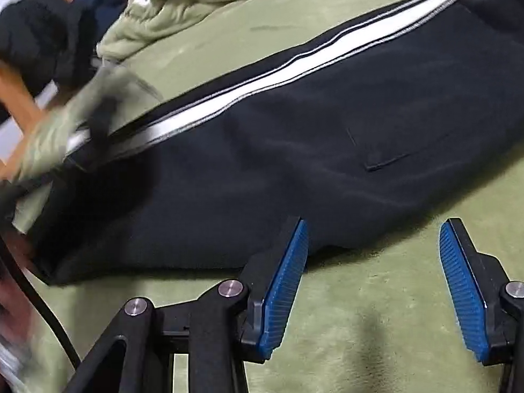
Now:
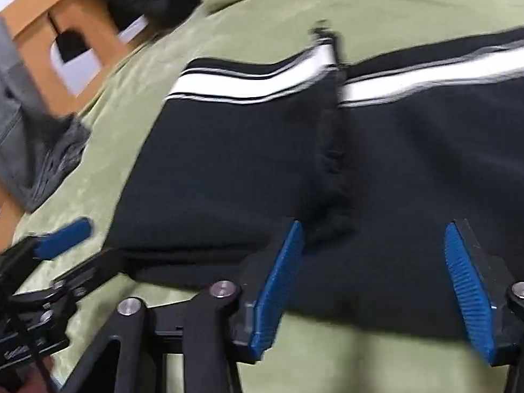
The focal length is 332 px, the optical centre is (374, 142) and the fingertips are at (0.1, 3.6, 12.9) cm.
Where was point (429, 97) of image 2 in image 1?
[243, 107]
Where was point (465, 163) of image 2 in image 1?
[266, 156]
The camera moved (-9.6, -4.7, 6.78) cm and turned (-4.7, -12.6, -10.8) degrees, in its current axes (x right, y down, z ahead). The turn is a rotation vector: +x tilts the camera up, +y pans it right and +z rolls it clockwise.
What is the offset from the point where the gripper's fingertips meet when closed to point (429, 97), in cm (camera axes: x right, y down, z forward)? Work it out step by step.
Same point in image 1: (243, 107)
Lens distortion: too large to triangulate
Estimated depth: about 27.3 cm
Right of the camera = (x - centre x) * depth / focal length = (429 - 374) * 27.3 / 332 = 4.5 cm
Down from the camera = (y - centre y) * depth / focal length = (97 - 142) * 27.3 / 332 = -3.7 cm
From the fingertips = (right, down, depth) - fingertips = (4.5, -3.7, 27.3) - (0.1, 3.6, 12.9) = (4.4, -7.3, 14.4) cm
Between the fingers? no
